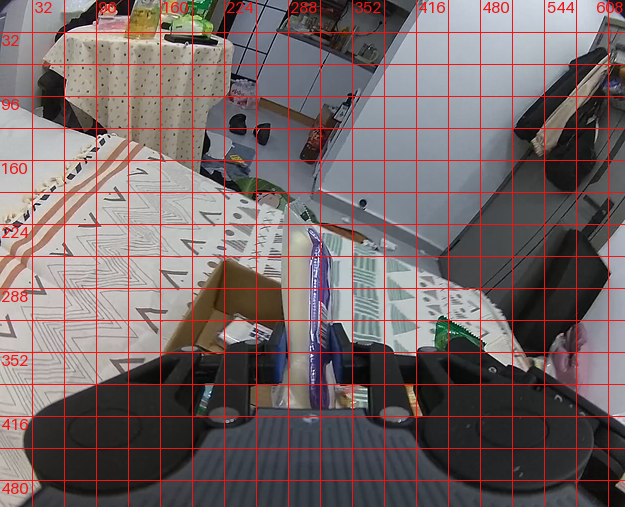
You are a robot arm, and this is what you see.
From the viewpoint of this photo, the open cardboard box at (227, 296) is three hundred seventy-five millimetres away.
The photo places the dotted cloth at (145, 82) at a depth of five hundred nineteen millimetres.
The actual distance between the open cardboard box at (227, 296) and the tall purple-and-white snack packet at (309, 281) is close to two hundred sixty-five millimetres.
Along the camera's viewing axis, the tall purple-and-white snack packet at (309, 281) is one hundred thirty-seven millimetres out.
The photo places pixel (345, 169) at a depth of one thousand four hundred seventy-seven millimetres.
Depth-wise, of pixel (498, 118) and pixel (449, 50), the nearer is pixel (449, 50).
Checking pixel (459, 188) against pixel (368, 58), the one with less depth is pixel (459, 188).
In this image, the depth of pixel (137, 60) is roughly four hundred sixty-seven millimetres.
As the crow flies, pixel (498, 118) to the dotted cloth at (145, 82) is one thousand five hundred seventeen millimetres.
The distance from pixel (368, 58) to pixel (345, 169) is one thousand six hundred twenty-two millimetres.
